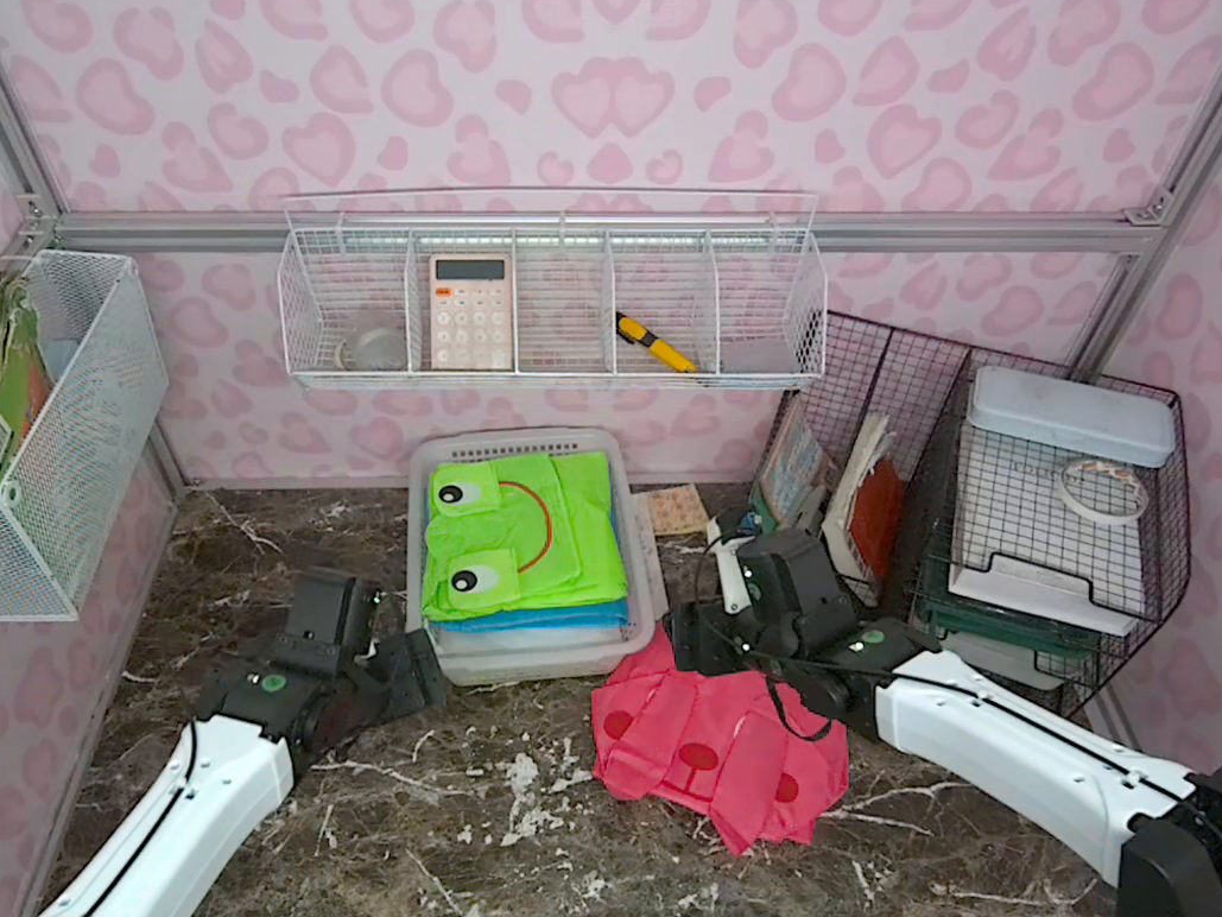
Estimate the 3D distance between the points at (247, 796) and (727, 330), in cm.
77.0
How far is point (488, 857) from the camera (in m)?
0.901
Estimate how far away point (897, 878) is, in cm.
88.3
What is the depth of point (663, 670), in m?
1.011
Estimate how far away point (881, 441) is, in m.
1.111
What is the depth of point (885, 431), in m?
1.128
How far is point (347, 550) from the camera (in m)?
1.168
